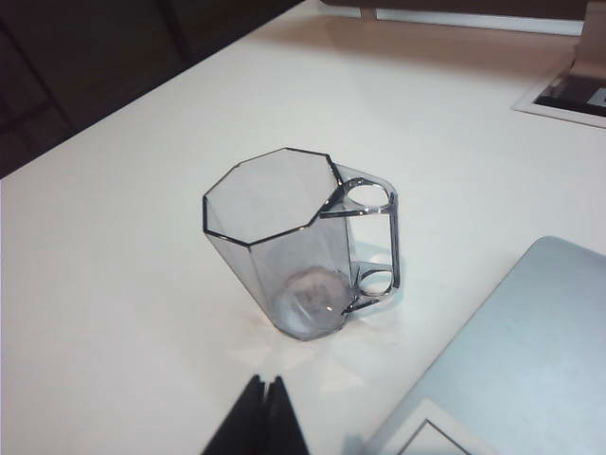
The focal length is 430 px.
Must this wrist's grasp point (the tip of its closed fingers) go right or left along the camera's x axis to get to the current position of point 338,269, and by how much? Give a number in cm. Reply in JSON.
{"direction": "right", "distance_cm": 2.6}

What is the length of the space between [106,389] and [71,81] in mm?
2484

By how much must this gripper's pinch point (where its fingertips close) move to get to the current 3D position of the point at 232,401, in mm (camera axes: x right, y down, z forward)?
(-38, 71, 172)

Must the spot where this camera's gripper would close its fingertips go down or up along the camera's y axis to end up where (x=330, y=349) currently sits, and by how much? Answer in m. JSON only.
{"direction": "down", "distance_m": 0.041}

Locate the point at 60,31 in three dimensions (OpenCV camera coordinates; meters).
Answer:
(-1.284, -1.004, 2.230)

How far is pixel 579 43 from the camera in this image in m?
0.426

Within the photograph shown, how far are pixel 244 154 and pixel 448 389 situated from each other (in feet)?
1.094

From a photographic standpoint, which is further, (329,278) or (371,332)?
(371,332)

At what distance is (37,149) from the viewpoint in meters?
2.259

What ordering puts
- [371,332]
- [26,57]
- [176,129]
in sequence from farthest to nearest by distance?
1. [26,57]
2. [176,129]
3. [371,332]

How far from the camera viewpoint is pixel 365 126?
451 millimetres

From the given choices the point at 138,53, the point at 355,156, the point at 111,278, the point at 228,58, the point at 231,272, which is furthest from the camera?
the point at 138,53

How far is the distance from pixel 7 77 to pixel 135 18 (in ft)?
2.618

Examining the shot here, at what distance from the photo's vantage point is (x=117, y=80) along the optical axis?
8.250 ft

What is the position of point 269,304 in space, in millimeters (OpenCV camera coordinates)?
(-23, 46, 251)

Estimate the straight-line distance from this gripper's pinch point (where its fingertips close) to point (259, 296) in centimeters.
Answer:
15.1

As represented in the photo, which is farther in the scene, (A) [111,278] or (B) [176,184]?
(B) [176,184]

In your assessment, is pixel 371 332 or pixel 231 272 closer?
pixel 371 332

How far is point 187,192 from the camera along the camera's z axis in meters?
0.451

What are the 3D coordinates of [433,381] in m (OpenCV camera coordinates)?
(0.064, 0.080, 0.223)

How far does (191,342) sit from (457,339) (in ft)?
0.596

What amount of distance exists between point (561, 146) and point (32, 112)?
2.511 meters

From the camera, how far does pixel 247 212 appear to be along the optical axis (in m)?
0.265

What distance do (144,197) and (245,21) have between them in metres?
3.013

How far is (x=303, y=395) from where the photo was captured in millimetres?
258

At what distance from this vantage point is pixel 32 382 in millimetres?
320

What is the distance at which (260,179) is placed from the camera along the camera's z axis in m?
0.268
